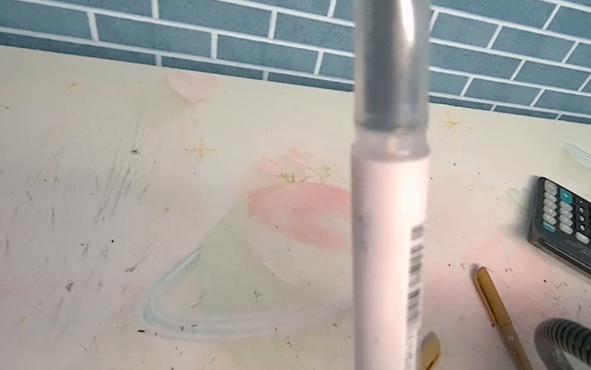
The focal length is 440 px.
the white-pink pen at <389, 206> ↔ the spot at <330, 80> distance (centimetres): 54
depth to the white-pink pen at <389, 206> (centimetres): 6
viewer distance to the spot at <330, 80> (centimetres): 59
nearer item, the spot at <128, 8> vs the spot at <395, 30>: spot at <395, 30>
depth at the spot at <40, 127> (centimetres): 47
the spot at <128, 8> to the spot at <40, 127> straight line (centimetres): 14
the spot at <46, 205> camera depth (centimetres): 43
